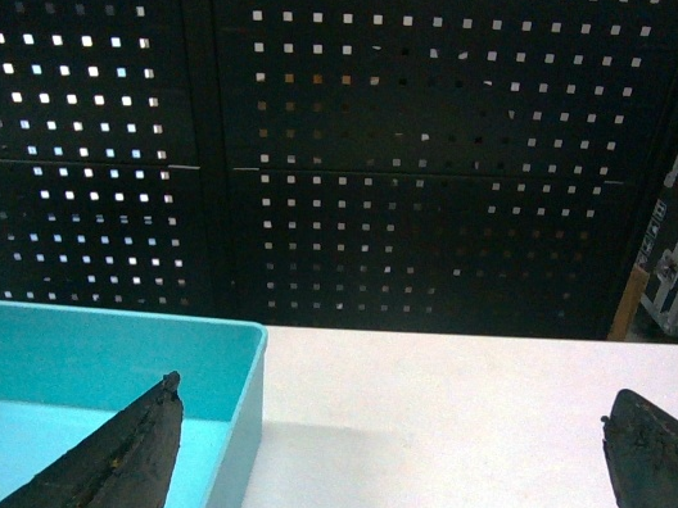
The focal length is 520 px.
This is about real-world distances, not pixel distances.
From the spot at pixel 342,314 to the spot at pixel 599,54 it is 51.6 cm.
In this image, the depth of the spot at pixel 599,54 is roughly 65.6 cm.
Of the spot at pixel 529,60 and the spot at pixel 625,268, the more remote from the camera is the spot at pixel 625,268.
As the crow flies, the spot at pixel 233,109 to the spot at pixel 272,412 is 43.0 cm.
Along the camera's viewing axis, the spot at pixel 272,412 is 43.0 cm out.
From where the picture was taken, the spot at pixel 233,109 is about 69.7 cm away.
The estimated depth of the spot at pixel 342,314 from the camera is 84.5 cm.
